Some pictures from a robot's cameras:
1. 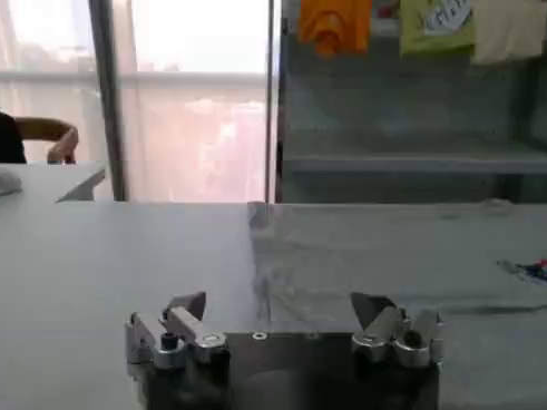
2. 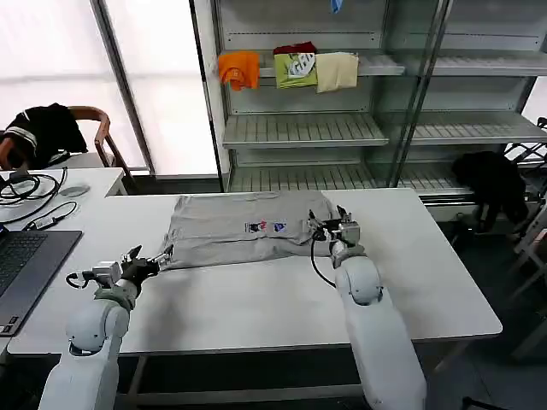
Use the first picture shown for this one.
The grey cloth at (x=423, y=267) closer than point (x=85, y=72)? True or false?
True.
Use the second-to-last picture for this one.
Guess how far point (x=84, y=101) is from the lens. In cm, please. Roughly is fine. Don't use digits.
One hundred fifty-eight centimetres.
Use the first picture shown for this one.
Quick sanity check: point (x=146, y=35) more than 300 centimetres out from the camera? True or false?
False.
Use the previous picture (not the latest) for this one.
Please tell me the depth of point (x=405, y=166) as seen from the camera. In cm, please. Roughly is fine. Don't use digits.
One hundred seven centimetres.
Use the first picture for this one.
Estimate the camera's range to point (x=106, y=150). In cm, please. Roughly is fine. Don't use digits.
One hundred sixty-four centimetres.
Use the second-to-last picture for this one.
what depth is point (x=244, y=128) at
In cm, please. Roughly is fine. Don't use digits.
One hundred sixty centimetres.
